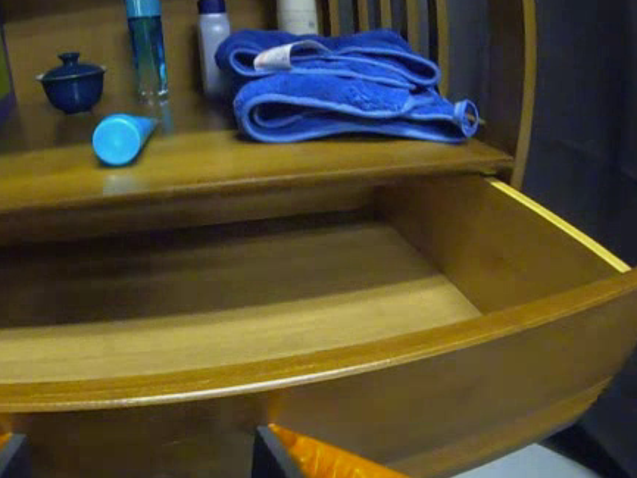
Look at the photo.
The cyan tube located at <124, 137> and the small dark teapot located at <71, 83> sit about 19.9 centimeters from each other.
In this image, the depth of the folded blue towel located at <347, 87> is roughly 32.0 centimeters.
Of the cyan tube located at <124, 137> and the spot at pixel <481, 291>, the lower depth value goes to the cyan tube located at <124, 137>.
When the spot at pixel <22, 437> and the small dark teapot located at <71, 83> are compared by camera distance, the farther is the small dark teapot located at <71, 83>.
